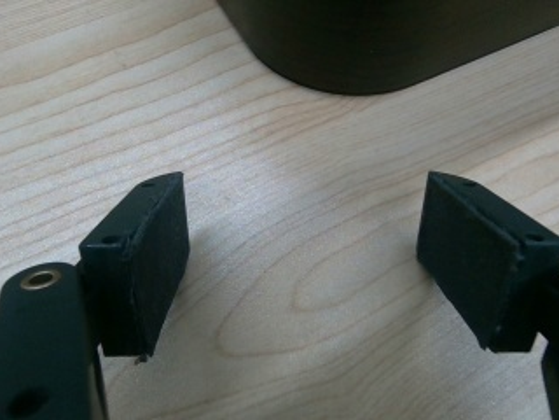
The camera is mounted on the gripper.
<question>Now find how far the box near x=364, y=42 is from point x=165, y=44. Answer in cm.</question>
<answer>7.4</answer>
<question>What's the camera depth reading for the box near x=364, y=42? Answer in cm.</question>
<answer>10.8</answer>
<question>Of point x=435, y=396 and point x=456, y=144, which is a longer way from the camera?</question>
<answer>point x=456, y=144</answer>
